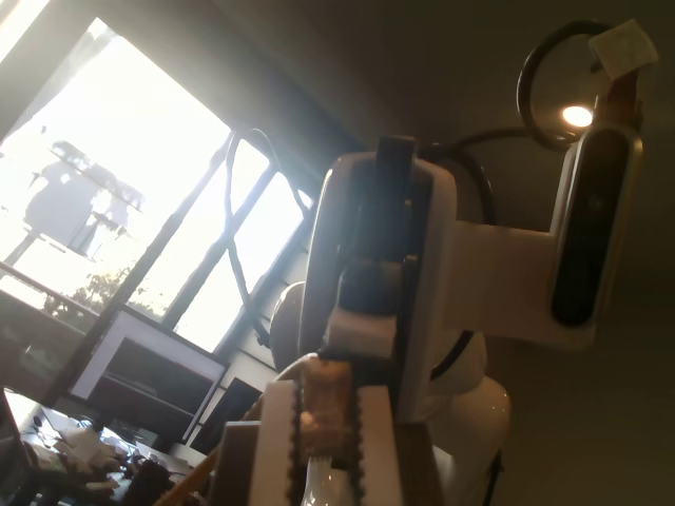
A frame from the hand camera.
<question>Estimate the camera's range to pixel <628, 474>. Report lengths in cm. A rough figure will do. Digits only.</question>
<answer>222</answer>
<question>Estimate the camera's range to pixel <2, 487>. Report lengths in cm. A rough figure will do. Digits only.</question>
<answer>165</answer>
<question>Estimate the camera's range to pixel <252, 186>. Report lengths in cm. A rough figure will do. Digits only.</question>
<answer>333</answer>
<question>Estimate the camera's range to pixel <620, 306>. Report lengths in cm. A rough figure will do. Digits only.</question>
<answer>267</answer>
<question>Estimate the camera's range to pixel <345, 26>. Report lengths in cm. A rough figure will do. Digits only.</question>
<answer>202</answer>
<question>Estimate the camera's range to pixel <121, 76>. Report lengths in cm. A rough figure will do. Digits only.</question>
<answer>280</answer>
